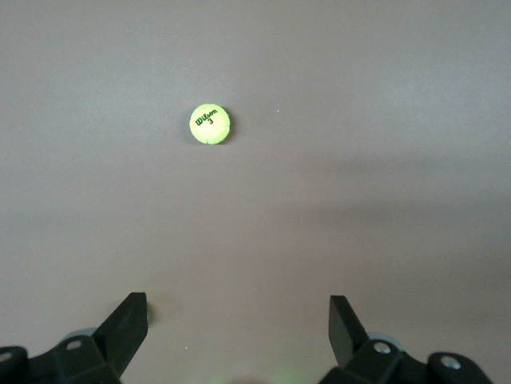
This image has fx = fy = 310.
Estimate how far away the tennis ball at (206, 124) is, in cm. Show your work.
Physical span ~ 6.7 cm
Endpoints: (189, 124), (229, 124)
Span in the image = 229 - 189 = 40 px
Depth = focal length * physical span / span in the image = 310 * 6.7 / 40 = 51.9 cm
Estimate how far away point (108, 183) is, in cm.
59.4
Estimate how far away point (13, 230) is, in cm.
61.3
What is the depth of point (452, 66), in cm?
54.8
